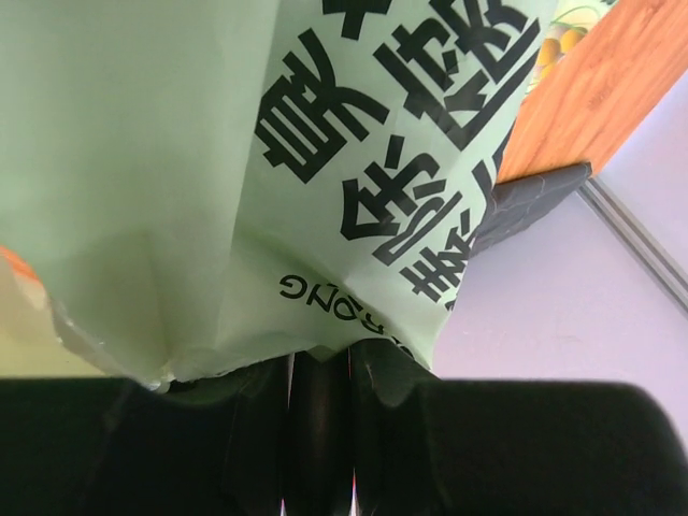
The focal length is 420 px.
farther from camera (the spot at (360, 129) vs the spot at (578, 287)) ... the spot at (578, 287)
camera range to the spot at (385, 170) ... 8.9 centimetres
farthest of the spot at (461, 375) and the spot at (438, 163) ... the spot at (461, 375)
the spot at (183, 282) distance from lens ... 8.9 centimetres
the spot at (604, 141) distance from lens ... 56.5 centimetres
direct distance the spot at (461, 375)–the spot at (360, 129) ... 61.2 centimetres
